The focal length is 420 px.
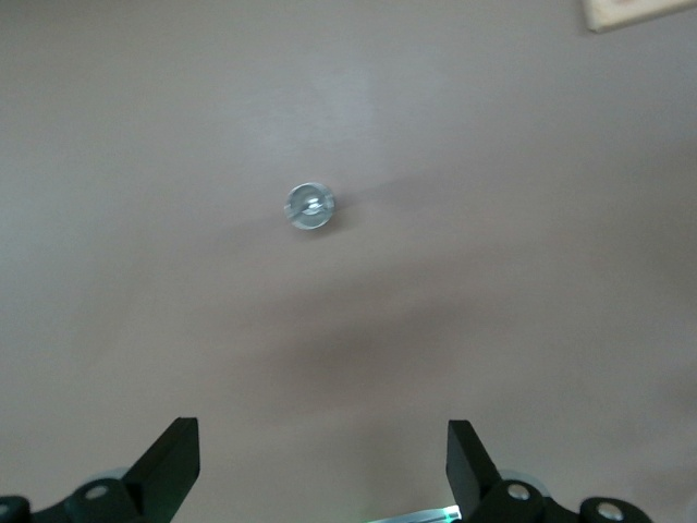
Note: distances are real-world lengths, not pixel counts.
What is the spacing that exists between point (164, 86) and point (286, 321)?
1.128ft

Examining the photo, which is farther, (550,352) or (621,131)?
(550,352)

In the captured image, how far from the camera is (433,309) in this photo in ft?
1.939

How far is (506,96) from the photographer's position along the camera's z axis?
20.91 inches

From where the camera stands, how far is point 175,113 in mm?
536

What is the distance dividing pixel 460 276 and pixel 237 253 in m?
0.305

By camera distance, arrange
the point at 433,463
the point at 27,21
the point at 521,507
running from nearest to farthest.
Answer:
the point at 521,507 < the point at 27,21 < the point at 433,463

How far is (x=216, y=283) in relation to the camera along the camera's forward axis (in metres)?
0.583

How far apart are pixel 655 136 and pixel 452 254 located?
11.76 inches

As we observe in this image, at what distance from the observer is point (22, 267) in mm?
577

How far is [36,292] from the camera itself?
585 millimetres

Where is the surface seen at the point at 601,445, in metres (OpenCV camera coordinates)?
(0.378, 0.271, 0.634)

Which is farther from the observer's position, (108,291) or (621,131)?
(108,291)

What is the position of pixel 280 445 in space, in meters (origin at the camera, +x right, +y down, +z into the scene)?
(-0.109, 0.270, 0.635)

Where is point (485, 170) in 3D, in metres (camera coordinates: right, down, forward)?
(0.174, -0.125, 0.551)

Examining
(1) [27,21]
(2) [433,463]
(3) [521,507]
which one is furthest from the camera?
(2) [433,463]

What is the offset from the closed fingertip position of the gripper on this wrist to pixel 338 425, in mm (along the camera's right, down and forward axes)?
(-11, 175, 464)

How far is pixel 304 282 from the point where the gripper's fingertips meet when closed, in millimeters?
424

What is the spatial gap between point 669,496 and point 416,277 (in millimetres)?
533

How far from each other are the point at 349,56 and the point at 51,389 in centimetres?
63.0

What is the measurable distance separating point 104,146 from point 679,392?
2.876ft

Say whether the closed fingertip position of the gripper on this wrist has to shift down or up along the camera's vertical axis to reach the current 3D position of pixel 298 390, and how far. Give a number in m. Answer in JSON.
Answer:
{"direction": "down", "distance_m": 0.119}

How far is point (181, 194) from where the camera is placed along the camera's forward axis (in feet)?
1.829

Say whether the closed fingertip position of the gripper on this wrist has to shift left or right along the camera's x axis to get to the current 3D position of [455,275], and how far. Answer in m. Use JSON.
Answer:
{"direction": "right", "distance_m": 0.153}

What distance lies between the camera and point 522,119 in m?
0.537

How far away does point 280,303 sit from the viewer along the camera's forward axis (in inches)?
23.19

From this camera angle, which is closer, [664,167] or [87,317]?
[664,167]
